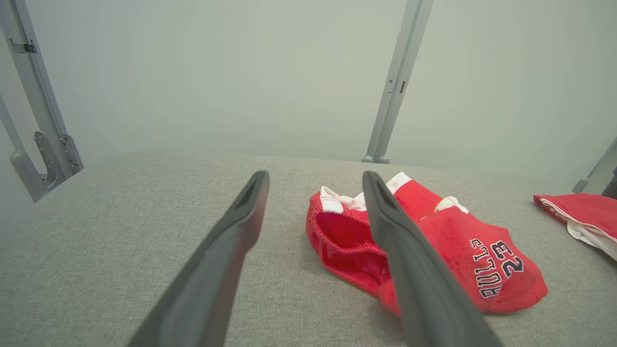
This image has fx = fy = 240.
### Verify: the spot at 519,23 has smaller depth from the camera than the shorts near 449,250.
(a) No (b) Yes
a

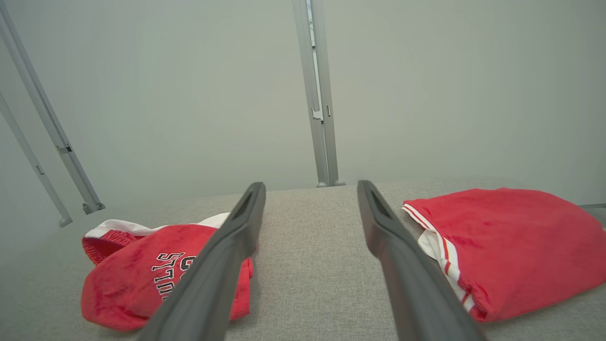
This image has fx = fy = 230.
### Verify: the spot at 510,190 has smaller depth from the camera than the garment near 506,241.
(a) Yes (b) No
b

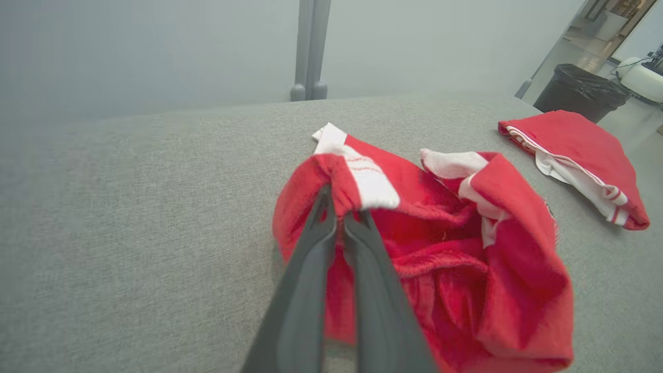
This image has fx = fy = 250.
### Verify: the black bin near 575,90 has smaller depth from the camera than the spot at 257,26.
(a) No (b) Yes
a

